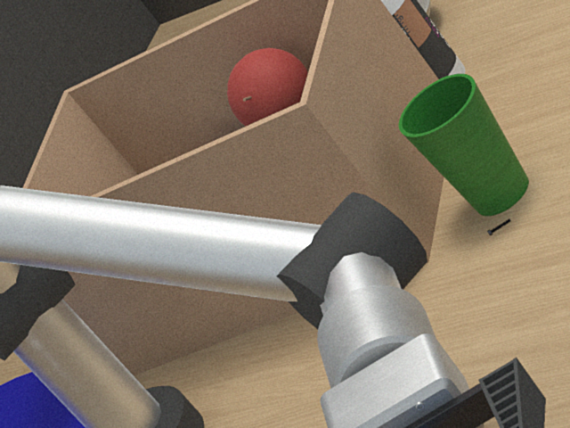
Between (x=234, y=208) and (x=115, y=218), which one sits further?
(x=234, y=208)

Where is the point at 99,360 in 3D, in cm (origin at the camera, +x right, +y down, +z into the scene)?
(-13.9, 10.9, 147.3)

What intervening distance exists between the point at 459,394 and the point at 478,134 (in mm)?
371

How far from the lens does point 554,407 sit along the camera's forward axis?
1.299 metres

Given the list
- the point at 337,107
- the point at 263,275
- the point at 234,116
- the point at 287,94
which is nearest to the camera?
the point at 263,275

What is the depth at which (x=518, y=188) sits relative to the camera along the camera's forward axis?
1498 millimetres

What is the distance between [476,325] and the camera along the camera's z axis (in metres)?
1.418

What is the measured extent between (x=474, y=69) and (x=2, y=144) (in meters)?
0.508

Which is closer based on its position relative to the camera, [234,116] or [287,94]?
[287,94]

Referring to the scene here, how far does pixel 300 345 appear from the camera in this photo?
1536 millimetres

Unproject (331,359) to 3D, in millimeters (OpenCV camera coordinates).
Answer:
(28, 88, 1190)

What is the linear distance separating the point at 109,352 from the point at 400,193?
25.2 cm

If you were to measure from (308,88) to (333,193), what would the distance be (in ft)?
0.285

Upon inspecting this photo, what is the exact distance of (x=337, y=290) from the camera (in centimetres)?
124.1

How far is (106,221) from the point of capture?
132.6cm

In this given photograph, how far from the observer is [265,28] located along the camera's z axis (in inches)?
64.48

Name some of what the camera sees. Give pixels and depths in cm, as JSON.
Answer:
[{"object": "cup", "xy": [465, 144], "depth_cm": 146.1}]

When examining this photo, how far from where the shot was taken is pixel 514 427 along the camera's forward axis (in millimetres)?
1081
